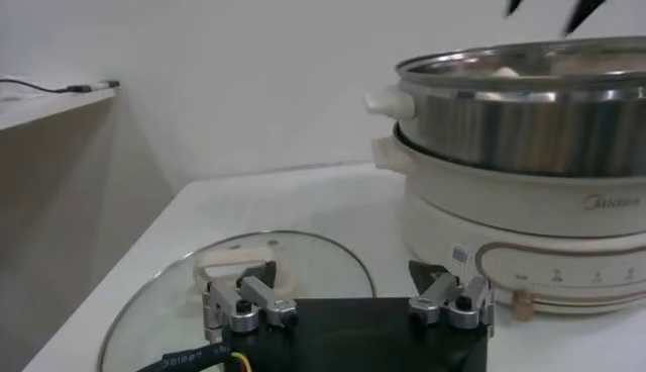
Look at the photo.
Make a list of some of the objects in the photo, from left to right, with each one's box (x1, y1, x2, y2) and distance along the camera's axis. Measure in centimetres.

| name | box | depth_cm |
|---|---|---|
| white shelf | [0, 89, 115, 130] | 45.3 |
| black cable | [0, 79, 120, 94] | 57.9 |
| glass pot lid | [97, 230, 375, 372] | 36.5 |
| stainless steel steamer pot | [365, 37, 646, 178] | 22.8 |
| white electric cooker | [372, 134, 646, 319] | 28.1 |

